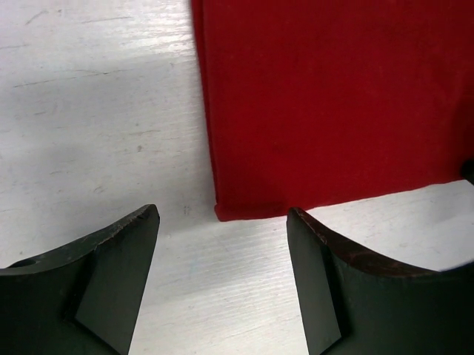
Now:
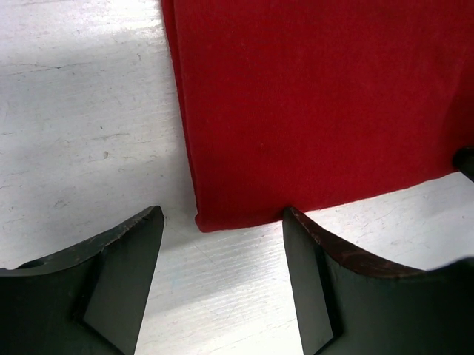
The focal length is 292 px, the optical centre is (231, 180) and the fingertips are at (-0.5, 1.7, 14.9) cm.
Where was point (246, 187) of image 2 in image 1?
[260, 182]
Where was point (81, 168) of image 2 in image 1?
[118, 159]
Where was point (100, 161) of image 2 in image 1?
[134, 154]
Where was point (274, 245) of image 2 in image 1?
[285, 240]
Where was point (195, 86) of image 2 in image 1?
[218, 91]
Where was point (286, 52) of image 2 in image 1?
[298, 63]
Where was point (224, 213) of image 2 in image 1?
[241, 205]
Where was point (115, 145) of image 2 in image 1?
[147, 140]
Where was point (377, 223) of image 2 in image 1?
[385, 224]
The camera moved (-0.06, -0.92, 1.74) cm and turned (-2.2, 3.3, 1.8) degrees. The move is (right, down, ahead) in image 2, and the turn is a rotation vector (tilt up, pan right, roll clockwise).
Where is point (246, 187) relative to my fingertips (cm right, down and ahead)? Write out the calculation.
Match in image 1: (260, 182)
Lens distortion: small
Without the rotation = (260, 182) rotated by (2.2, -3.3, -1.8) degrees = (243, 170)
Disparity in y = 170 - 187 = -17 px
Pixels from centre = 170 - 180 = -10 px
Depth = (focal length * move down - pixels from centre * move ahead) / disparity = (292 * (-0.92) - (-10) * 1.74) / (-17) = (-268.64 - (-17.4)) / (-17) = -251.24 / (-17) = 14.8 cm
Right of the camera = (x - centre x) * depth / focal length = (246 - 231) * 14.8 / 292 = 0.8 cm
Down from the camera = (y - centre y) * depth / focal length = (187 - 180) * 14.8 / 292 = 0.4 cm
From the fingertips = (right, down, depth) - fingertips = (0.8, 0.4, 14.8) - (-0.5, 1.7, 14.9) = (1.3, -1.3, -0.1) cm
Between the fingers? maybe
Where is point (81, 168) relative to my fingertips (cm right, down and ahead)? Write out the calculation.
Match in image 1: (118, 159)
Lens distortion: small
Without the rotation = (118, 159) rotated by (2.2, -3.3, -1.8) degrees = (97, 151)
Disparity in y = 151 - 168 = -17 px
Pixels from centre = 151 - 180 = -29 px
Depth = (focal length * move down - pixels from centre * move ahead) / disparity = (292 * (-0.92) - (-29) * 1.74) / (-17) = (-268.64 - (-50.46)) / (-17) = -218.18 / (-17) = 12.8 cm
Right of the camera = (x - centre x) * depth / focal length = (81 - 231) * 12.8 / 292 = -6.6 cm
Down from the camera = (y - centre y) * depth / focal length = (168 - 180) * 12.8 / 292 = -0.5 cm
From the fingertips = (right, down, depth) - fingertips = (-6.6, -0.5, 12.8) - (-0.5, 1.7, 14.9) = (-6.1, -2.2, -2.1) cm
Between the fingers? no
